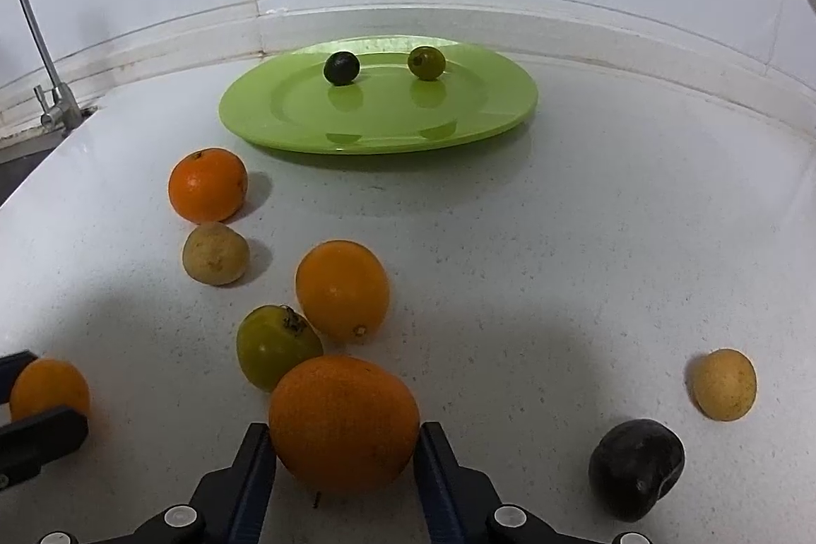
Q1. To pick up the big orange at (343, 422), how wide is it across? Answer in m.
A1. About 0.037 m.

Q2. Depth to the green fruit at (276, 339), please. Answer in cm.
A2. Close to 13.2 cm.

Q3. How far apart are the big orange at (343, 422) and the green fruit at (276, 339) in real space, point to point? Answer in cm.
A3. Straight line: 4.3 cm.

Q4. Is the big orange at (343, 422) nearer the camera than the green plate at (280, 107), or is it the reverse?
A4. The big orange, it seems.

